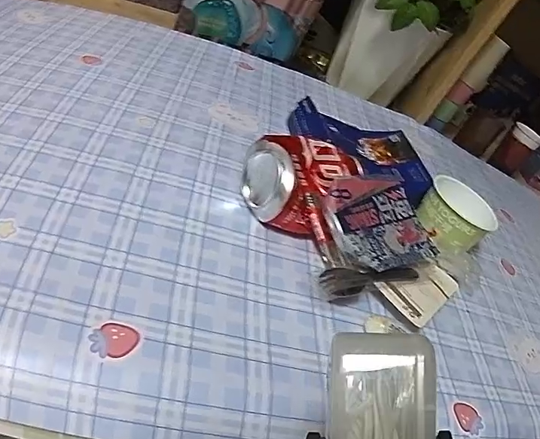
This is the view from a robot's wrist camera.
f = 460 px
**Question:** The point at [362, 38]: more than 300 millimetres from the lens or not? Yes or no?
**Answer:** yes

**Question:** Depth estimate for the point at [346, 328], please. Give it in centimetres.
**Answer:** 33 centimetres

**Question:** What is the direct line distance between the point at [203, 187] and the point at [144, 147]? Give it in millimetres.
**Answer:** 71 millimetres

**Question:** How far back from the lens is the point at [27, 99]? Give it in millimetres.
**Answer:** 403 millimetres

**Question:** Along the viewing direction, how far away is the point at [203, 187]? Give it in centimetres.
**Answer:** 40 centimetres

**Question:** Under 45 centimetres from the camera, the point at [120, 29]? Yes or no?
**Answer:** no

